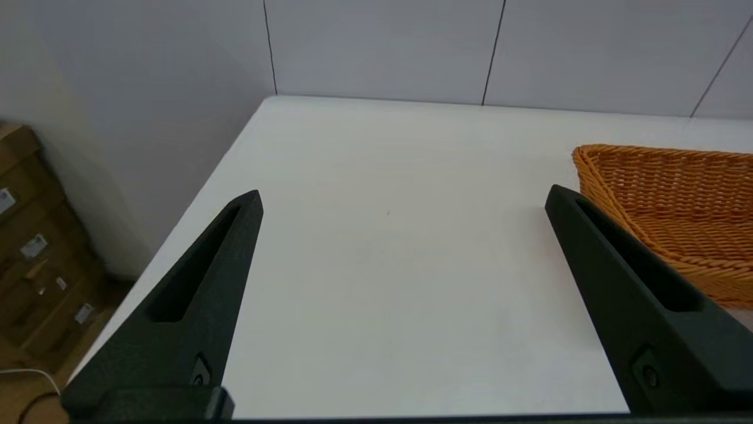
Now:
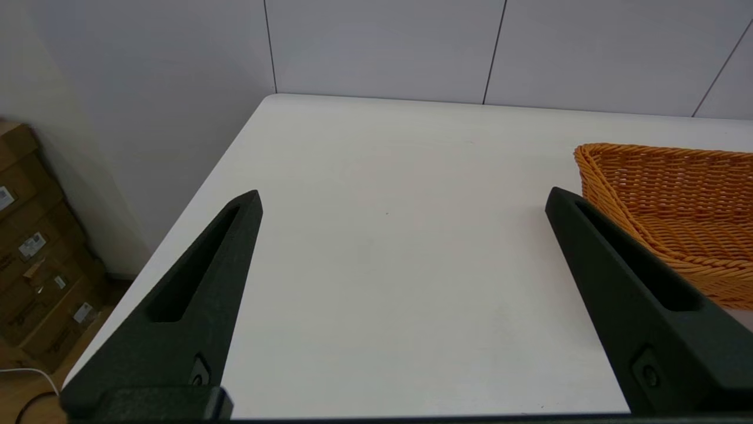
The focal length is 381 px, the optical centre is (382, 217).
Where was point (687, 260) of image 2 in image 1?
[683, 260]
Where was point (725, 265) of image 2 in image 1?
[720, 265]
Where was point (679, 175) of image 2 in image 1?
[676, 176]
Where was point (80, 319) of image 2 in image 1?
[81, 320]
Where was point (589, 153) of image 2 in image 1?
[587, 154]
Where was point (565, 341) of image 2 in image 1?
[563, 341]
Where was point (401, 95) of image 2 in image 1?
[400, 96]
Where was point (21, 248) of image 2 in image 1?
[23, 250]
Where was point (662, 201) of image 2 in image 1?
[660, 202]
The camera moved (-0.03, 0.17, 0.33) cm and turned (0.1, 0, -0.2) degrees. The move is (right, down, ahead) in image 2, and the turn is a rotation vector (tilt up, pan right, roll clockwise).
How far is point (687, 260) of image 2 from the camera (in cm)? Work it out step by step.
Match in image 1: (683, 260)
Lens distortion: small
Without the rotation = (683, 260) rotated by (-0.1, 0, 0.2) degrees = (683, 262)
Shift in x = 683 − 687 = -4 px, too small to triangulate
Depth ≈ 29.0 cm
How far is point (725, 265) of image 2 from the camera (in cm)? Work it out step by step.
Match in image 1: (720, 265)
Lens distortion: small
Without the rotation = (720, 265) rotated by (-0.1, 0, 0.2) degrees = (720, 267)
Shift in x = 720 − 725 = -5 px, too small to triangulate
Depth ≈ 29.0 cm
